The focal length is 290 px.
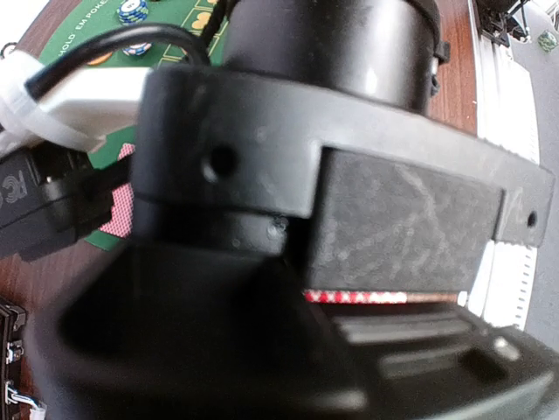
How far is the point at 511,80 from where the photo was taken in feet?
1.11

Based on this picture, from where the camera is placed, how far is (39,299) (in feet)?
0.76

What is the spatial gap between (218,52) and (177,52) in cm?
4.9

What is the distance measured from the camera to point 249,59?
0.05 meters

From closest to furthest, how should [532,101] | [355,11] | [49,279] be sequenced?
[355,11], [49,279], [532,101]

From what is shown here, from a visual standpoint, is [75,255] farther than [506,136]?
No

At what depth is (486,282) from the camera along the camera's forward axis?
0.926 ft

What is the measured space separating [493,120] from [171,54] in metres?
0.42

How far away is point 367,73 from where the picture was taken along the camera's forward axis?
4.8cm

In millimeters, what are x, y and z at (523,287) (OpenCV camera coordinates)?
(301, 87, 284)

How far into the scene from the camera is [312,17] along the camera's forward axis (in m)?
0.05

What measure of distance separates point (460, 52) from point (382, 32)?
16.96 inches

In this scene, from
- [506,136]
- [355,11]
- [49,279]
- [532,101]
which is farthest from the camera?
[532,101]

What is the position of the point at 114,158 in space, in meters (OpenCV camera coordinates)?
(-0.177, -0.062, 0.263)

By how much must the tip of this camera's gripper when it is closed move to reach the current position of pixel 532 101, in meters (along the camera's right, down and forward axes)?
(0.400, -0.245, 0.245)

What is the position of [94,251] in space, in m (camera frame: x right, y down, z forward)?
(-0.191, 0.032, 0.248)

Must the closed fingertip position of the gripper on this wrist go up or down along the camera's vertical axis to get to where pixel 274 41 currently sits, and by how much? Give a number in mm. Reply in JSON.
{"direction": "up", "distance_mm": 87}

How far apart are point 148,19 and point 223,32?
0.11 metres

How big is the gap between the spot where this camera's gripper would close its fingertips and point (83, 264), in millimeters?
256

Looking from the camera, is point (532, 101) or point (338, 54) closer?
point (338, 54)

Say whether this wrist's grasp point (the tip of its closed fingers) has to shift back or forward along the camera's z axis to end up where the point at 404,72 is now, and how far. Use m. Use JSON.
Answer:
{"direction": "back", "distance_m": 0.043}

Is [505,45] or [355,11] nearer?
[355,11]

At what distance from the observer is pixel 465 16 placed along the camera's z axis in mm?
357

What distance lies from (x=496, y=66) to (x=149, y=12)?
20.33 inches

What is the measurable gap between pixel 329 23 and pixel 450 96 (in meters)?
0.36

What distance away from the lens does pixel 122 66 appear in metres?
0.28

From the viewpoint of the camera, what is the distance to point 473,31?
352 millimetres
